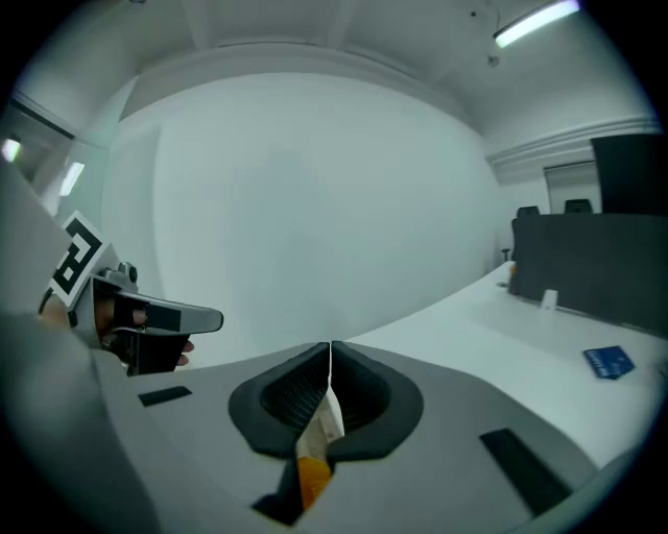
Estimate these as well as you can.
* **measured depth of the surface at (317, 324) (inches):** 26
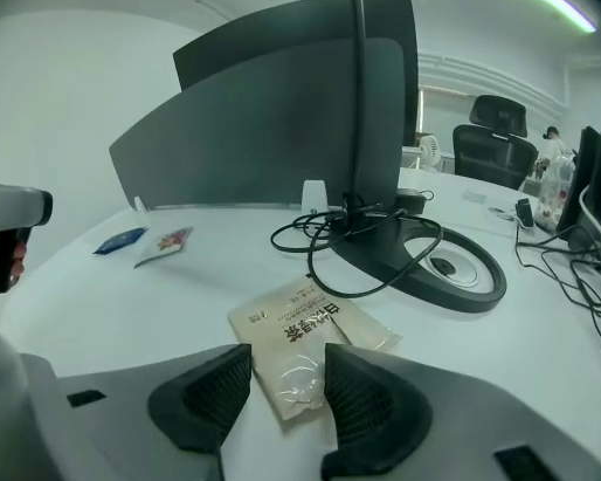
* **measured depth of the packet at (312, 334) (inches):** 5
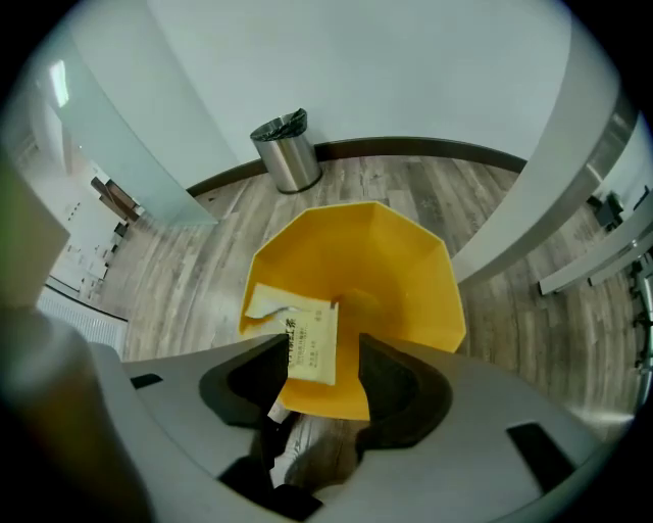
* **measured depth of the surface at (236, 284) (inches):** 21
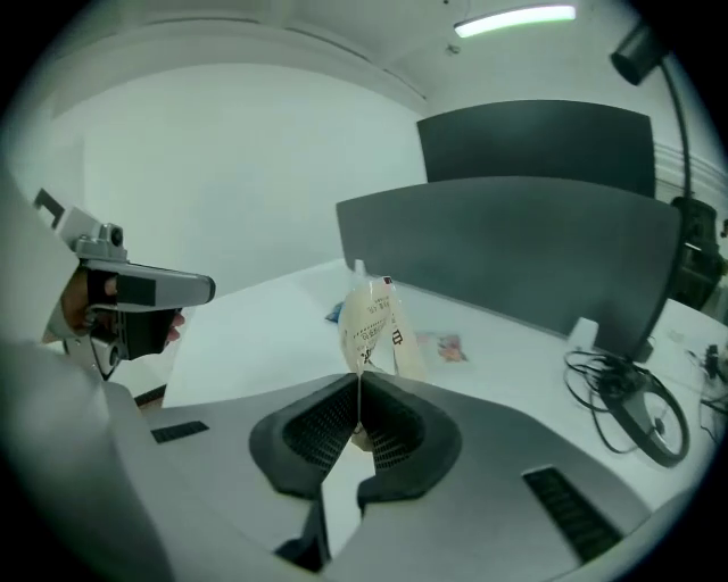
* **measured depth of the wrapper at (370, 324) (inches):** 5
